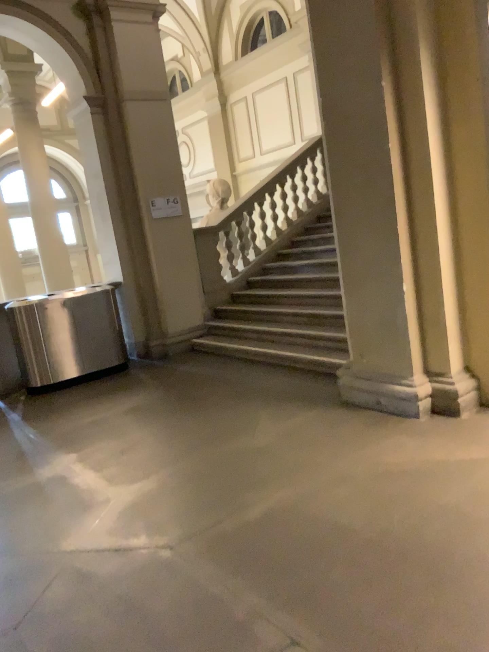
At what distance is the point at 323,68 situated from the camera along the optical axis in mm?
3713

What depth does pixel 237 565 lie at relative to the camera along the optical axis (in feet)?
7.66

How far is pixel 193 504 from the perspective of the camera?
115 inches

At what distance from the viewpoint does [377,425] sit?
3.65m

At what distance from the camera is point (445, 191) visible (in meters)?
3.52

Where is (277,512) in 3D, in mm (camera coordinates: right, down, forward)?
(160, 936, 2719)

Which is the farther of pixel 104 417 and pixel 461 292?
pixel 104 417

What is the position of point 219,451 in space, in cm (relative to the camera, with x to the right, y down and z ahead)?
(-17, 84, 360)

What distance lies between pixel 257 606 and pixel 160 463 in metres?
1.59

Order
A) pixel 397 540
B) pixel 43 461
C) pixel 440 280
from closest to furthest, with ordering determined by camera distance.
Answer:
pixel 397 540, pixel 440 280, pixel 43 461

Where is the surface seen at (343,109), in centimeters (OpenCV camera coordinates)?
(66, -144, 366)

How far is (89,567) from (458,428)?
2.29 meters

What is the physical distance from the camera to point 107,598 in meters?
2.25

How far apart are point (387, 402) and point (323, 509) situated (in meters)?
1.35

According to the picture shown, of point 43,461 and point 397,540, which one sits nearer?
point 397,540

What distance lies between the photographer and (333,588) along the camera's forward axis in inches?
82.8

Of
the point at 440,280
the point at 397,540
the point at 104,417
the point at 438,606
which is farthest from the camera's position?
the point at 104,417

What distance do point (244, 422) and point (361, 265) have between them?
143 cm

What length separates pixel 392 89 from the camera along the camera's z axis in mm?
3443

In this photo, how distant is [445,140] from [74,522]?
318cm

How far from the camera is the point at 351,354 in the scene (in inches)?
163

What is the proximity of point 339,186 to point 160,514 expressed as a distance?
96.2 inches

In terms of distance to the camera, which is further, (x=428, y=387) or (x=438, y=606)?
(x=428, y=387)
